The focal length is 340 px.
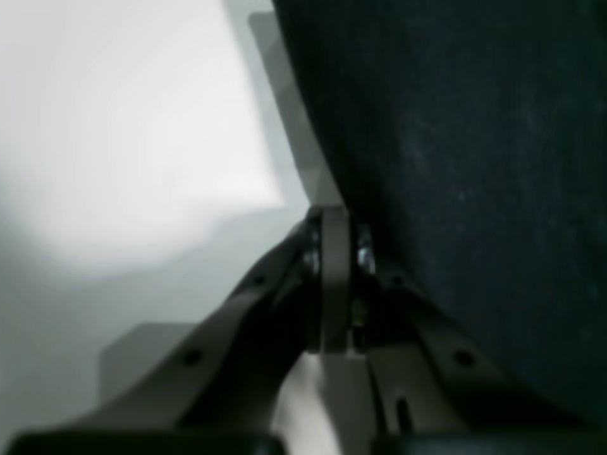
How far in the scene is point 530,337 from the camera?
0.390 feet

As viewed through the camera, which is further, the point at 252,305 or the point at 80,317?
the point at 80,317

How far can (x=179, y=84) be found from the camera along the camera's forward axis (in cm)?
13.6

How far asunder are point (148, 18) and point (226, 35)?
1.17 inches

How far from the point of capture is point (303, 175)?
134mm

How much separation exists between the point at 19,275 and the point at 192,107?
0.295ft

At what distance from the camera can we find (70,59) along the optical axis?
0.136m

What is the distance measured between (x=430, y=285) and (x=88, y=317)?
0.415 ft

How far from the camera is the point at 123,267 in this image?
0.134 m

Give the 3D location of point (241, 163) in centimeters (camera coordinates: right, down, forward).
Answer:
(-2.3, -2.5, 13.5)

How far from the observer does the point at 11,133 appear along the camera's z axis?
13.6 centimetres

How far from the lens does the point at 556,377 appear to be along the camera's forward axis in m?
0.117

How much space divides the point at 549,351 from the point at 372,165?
94 millimetres

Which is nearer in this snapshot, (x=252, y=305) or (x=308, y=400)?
(x=252, y=305)

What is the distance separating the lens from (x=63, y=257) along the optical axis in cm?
13.5

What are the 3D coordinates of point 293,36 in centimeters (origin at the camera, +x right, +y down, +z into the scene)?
(-0.3, -6.5, 11.8)

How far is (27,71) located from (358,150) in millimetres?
128

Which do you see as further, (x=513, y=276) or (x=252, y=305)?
(x=513, y=276)

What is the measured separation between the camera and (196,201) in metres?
0.135

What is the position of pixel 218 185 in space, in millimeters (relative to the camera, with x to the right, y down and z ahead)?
(-32, -16, 135)

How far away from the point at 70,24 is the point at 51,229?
3.06 inches
